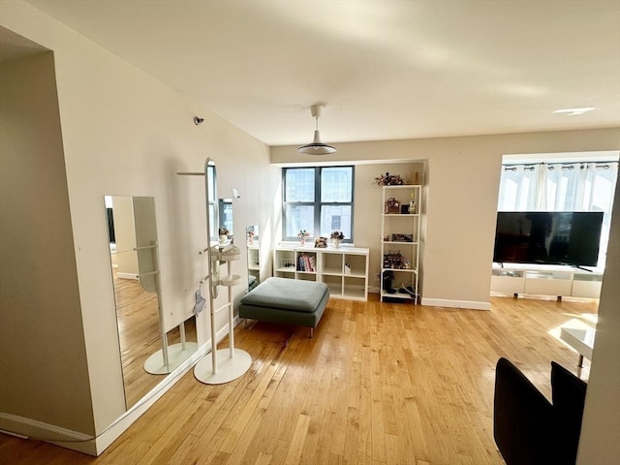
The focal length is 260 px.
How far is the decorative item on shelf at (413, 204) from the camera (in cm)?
386.7
